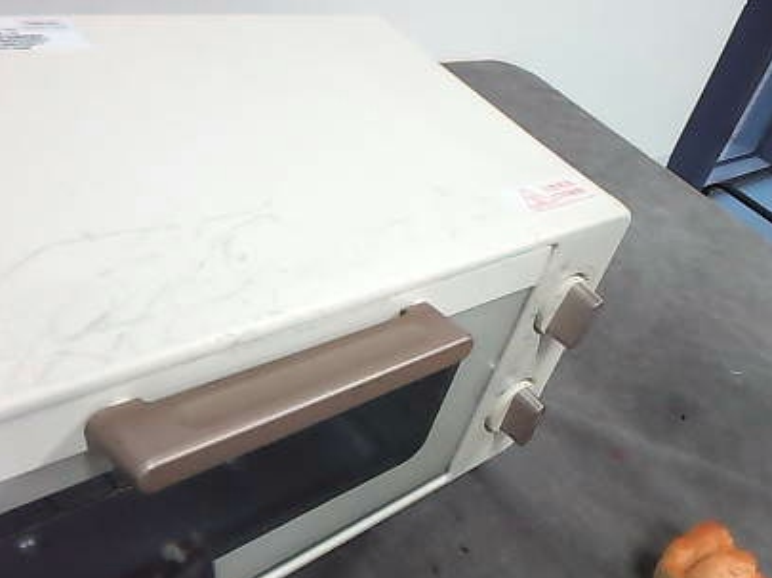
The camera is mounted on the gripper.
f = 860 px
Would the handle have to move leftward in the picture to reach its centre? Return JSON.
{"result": "no"}
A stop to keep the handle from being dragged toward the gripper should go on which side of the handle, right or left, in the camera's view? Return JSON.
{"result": "right"}
